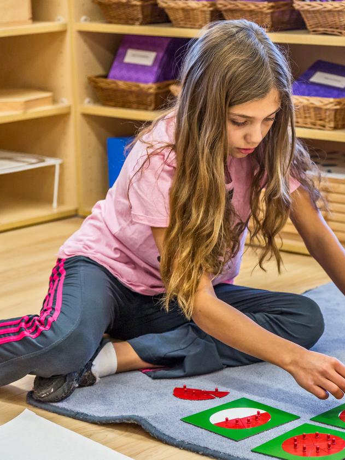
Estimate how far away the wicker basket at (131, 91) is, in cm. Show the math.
Opposite edges: (92, 91), (173, 96)
Physical size ≈ 24.0 cm
Apparent size = √((173 − 92)² + (96 − 91)²) = 81 px
Focal length ≈ 930 px
Distance = focal length × physical size / apparent size = 930 × 24.0 / 81 = 275.6 cm
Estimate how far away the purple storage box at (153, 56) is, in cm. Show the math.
Opposite edges: (107, 78), (189, 40)
Physical size ≈ 27.1 cm
Apparent size = √((189 − 107)² + (78 − 40)²) = 90 px
Distance = focal length × physical size / apparent size = 930 × 27.1 / 90 = 280.0 cm
